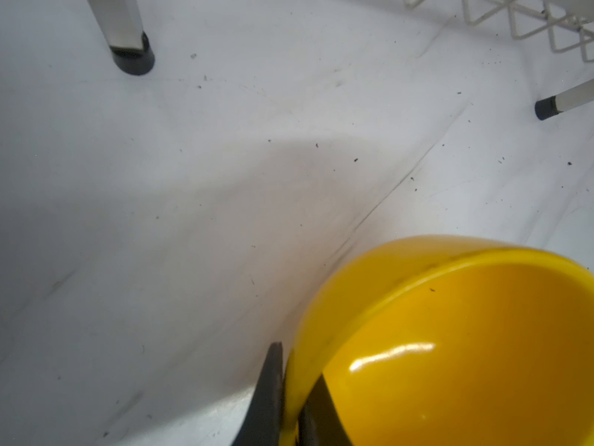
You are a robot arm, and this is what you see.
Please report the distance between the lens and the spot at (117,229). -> 0.101 metres
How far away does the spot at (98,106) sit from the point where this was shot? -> 0.101 metres
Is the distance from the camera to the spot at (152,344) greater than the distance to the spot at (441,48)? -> no
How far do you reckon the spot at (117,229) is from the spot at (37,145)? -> 0.041 metres
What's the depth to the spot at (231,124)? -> 0.120 metres
